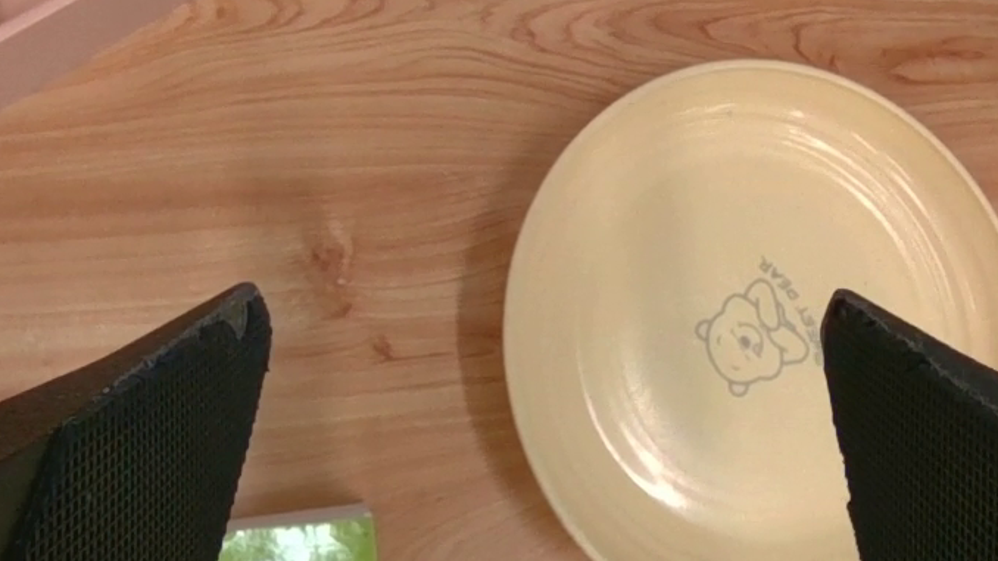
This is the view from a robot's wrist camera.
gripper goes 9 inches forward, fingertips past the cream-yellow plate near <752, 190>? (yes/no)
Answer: yes
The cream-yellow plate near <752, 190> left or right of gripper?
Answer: right
